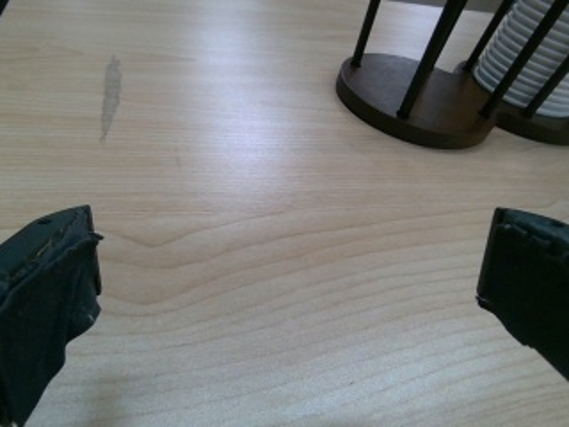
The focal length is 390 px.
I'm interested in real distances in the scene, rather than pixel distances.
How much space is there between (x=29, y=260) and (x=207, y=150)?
0.138 metres

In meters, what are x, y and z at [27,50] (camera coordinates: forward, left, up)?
(0.222, 0.157, 0.100)

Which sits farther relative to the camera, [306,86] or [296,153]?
[306,86]

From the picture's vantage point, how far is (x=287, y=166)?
0.198 m

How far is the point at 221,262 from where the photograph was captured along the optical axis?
0.147m

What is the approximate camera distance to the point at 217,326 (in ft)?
0.419

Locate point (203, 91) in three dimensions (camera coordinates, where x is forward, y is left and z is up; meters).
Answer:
(0.233, 0.050, 0.075)

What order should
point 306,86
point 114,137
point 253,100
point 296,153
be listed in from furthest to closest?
point 306,86 > point 253,100 > point 296,153 > point 114,137

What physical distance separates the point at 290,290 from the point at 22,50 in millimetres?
220

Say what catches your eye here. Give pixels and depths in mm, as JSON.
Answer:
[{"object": "cups", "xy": [555, 54], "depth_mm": 262}, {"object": "holder", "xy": [422, 104], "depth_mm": 259}]

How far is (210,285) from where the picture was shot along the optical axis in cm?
13.8

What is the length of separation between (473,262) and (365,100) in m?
0.118

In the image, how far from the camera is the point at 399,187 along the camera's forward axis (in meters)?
0.208

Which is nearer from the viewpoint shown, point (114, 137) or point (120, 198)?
point (120, 198)

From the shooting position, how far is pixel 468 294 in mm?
165

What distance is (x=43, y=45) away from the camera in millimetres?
230

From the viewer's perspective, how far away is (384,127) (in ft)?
0.793

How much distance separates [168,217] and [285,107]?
0.118m
